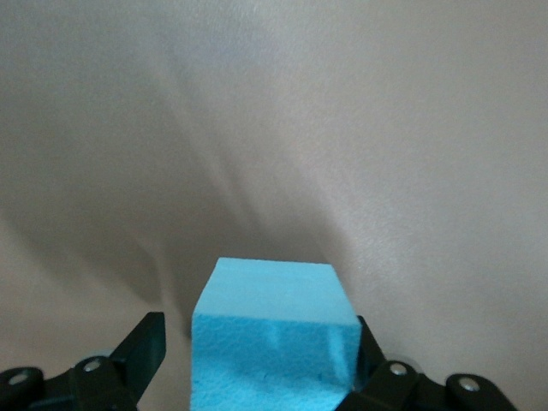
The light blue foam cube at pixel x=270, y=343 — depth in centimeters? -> 11.0
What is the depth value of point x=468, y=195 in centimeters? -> 16.8
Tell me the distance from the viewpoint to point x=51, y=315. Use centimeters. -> 17.5
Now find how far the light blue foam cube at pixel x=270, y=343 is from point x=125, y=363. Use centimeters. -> 5.2
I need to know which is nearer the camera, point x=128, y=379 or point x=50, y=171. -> point x=128, y=379
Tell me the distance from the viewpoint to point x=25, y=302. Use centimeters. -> 17.3
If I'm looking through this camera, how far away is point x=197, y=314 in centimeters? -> 10.9
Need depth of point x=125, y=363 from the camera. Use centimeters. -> 11.5
